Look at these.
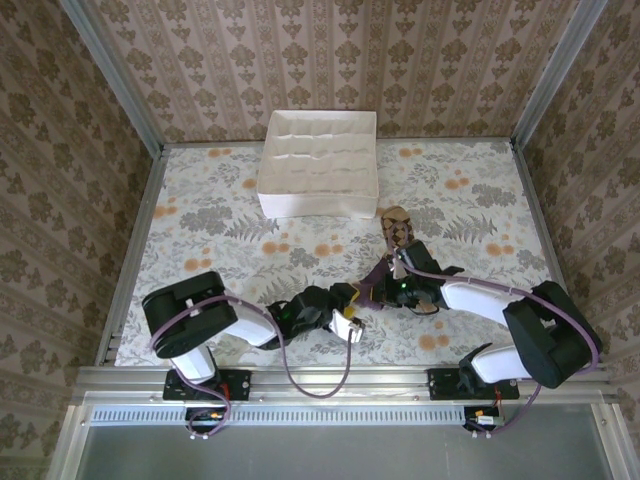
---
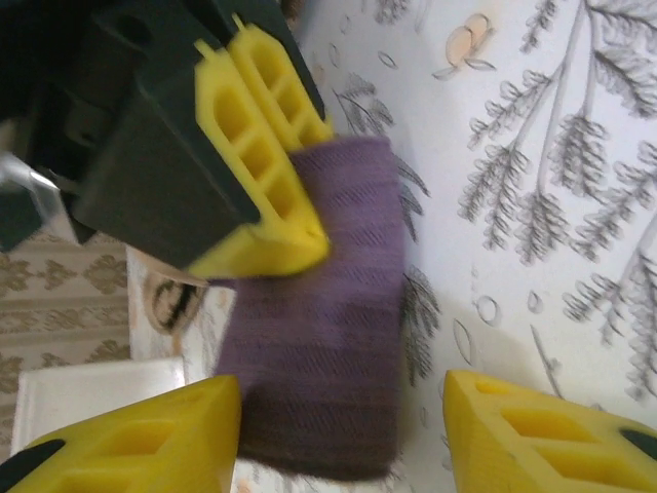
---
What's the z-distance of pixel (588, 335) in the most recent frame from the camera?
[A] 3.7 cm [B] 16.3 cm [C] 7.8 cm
C
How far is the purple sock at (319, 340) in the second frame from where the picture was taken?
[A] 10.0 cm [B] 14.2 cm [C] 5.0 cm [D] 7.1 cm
A
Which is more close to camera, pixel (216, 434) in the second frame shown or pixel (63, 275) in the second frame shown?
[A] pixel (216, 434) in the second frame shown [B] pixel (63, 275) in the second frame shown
A
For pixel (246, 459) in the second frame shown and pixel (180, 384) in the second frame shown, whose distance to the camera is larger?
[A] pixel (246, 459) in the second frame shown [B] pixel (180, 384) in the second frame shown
B
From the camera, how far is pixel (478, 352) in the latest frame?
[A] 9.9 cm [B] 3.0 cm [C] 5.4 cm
A
